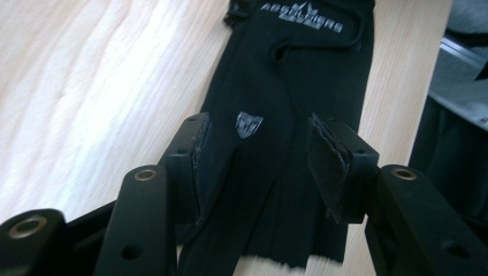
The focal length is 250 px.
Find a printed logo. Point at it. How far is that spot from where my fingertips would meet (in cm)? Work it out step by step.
Where the fingertips would meet: at (255, 127), depth ~ 10.8 cm
Printed logo: at (248, 123), depth ~ 15.0 cm
Ahead = object depth - fingertip depth = 15.0 - 10.8 = 4.2 cm
Right of the fingertips ~ -0.2 cm
Down from the fingertips ~ -0.4 cm
Straight-line distance = sqrt(ahead**2 + right**2 + down**2) = sqrt(4.2**2 + (-0.2)**2 + (-0.4)**2) = 4.2 cm
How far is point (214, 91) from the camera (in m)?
0.159
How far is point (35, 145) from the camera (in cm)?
14.9
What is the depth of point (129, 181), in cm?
7.1
